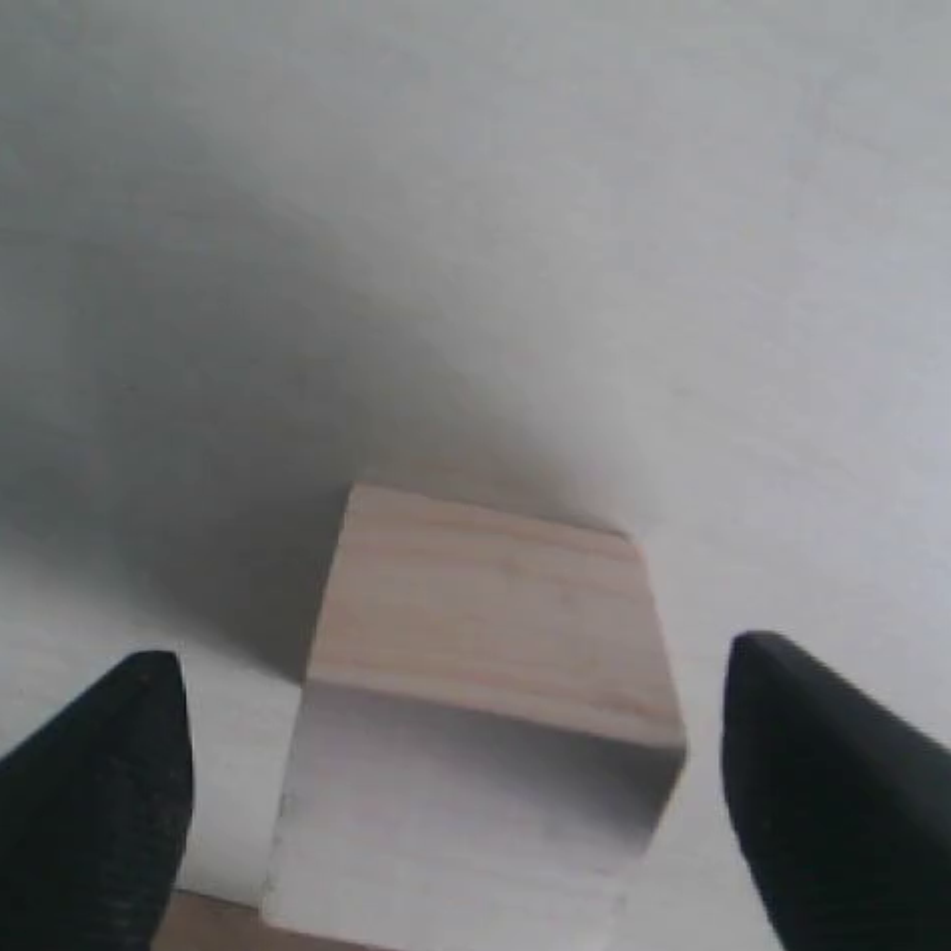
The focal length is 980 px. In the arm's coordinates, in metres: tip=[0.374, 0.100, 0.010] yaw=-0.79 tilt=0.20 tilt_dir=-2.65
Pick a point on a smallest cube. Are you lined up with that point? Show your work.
Smallest cube: at (493, 611)
Spot straight below the gripper: (452, 719)
Error right in the image ≈ 0.004 m
Error up in the image ≈ 0.014 m
Image right, in the arm's axes = (cos(yaw), sin(yaw)) = (cos(-0.79), sin(-0.79)) = (0.704, -0.710)
Image up, in the arm's axes = (-sin(yaw), cos(yaw)) = (0.710, 0.704)
Move = error right · image right + error up · image up = 0.004 · (0.704, -0.710) + 0.014 · (0.710, 0.704) = (0.013, 0.007) m
New position = tip + move = (0.374, 0.100) + (0.013, 0.007) = (0.387, 0.107) m
Distance to move = √(0.013² + 0.007²) = 0.015 m
Lined up (within 0.02 m)? 0.015 < 0.02, so yes
